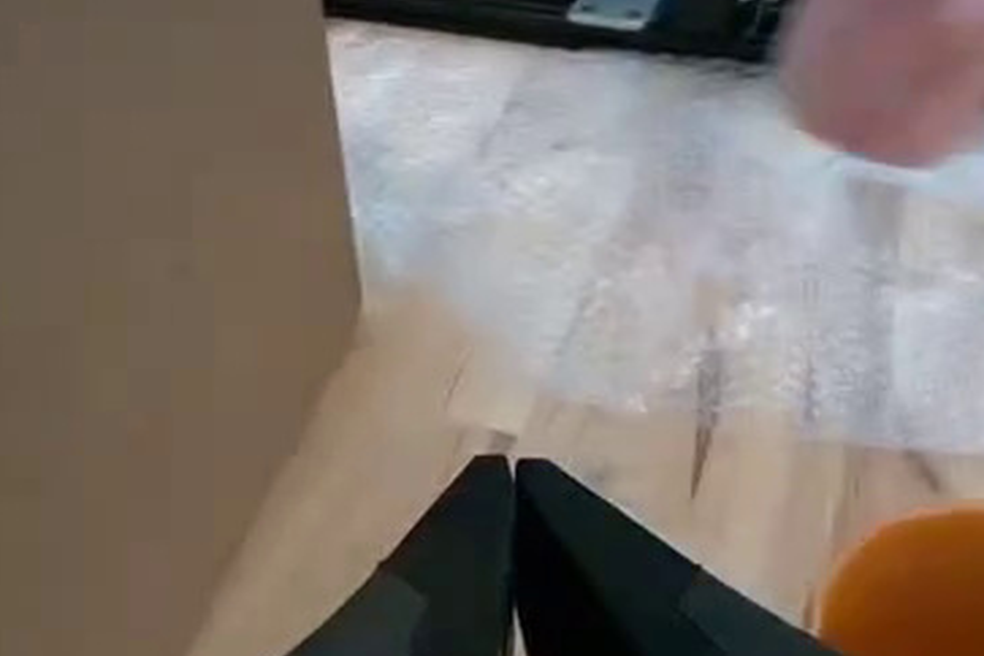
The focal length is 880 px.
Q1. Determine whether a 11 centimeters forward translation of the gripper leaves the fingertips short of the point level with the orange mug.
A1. no

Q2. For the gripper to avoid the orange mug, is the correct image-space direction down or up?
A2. up

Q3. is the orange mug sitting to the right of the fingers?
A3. yes

